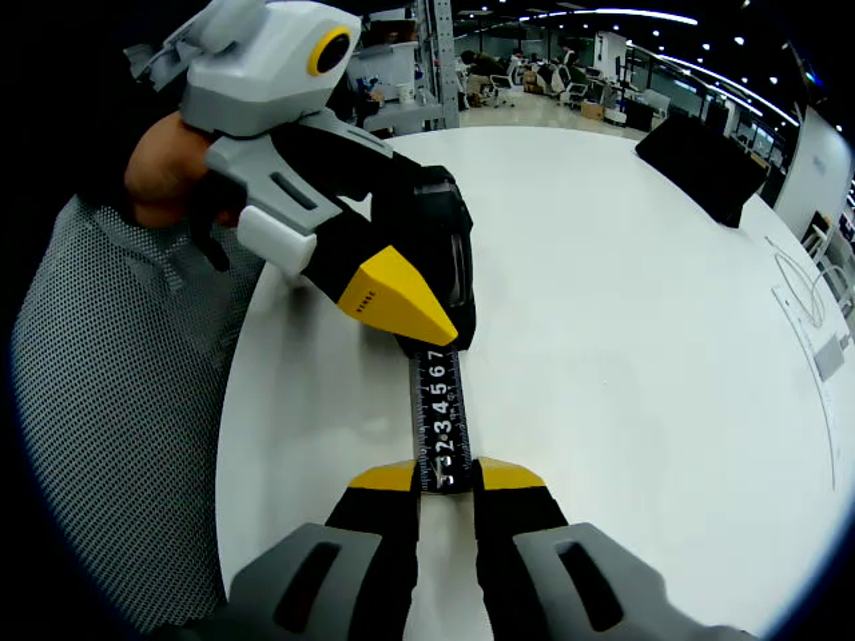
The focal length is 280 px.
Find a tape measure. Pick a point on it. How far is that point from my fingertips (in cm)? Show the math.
Where the fingertips would meet: pixel (447, 457), depth ≈ 12.5 cm
Tape measure: pixel (444, 453), depth ≈ 11.4 cm
Forward = object depth - fingertip depth = 11.4 - 12.5 = -1.1 cm
Right of the fingertips ≈ -0.2 cm
Down from the fingertips ≈ -0.8 cm
Straight-line distance = sqrt(forward^2 + right^2 + down^2) = sqrt((-1.1)^2 + (-0.2)^2 + (-0.8)^2) = 1.4 cm
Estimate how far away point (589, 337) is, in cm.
15.6
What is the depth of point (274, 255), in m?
0.092
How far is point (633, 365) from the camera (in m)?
0.142
